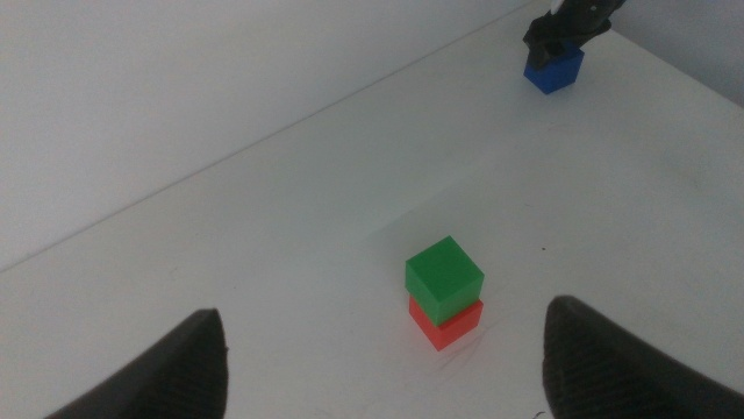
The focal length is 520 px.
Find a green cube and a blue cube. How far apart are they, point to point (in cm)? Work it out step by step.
Green cube: at (443, 274), depth ≈ 45.0 cm
Blue cube: at (556, 75), depth ≈ 71.4 cm
Offset across the image ≈ 30.2 cm
Depth offset = 71.4 - 45.0 = 26.4 cm
Total distance = √(offset across the image² + depth offset²) = √(30.2² + 26.4²) = 40.1 cm
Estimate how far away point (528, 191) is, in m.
0.64
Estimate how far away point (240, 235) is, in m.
0.64
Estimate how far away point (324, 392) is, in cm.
51.1
